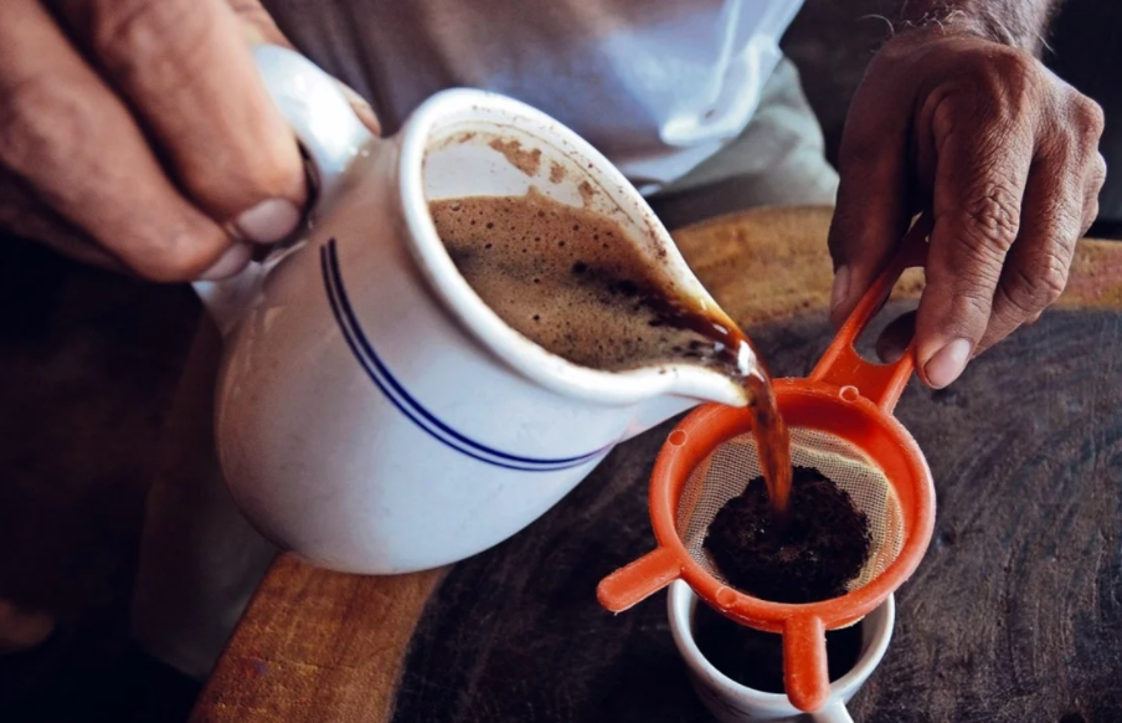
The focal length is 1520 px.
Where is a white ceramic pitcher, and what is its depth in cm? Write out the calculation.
Position in the image: (416, 344)
Endpoints: (386, 572), (453, 91)
Apparent span = √((453 - 386)² + (572 - 91)²) = 486 px
Actual span ≈ 12.0 cm
Distance from the camera = focal length × actual span / apparent span = 1520 × 12.0 / 486 = 37.5 cm
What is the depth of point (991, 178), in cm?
50.0
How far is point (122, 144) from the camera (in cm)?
37.3
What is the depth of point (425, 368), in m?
0.359
